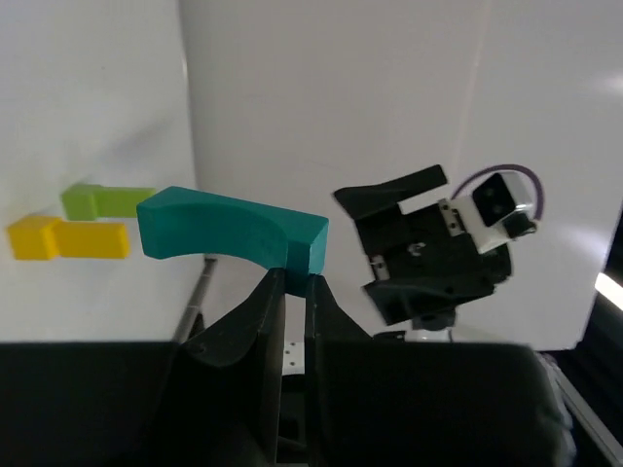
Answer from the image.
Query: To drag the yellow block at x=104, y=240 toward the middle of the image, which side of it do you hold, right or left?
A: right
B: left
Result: A: right
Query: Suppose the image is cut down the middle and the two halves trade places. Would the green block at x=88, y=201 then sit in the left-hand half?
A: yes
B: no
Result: B: no
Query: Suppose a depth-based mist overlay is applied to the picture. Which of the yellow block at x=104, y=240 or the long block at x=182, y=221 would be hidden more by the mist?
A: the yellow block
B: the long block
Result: A: the yellow block
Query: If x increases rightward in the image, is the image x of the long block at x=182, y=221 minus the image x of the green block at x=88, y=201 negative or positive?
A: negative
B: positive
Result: B: positive
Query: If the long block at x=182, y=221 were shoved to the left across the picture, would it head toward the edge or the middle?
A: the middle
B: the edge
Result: B: the edge
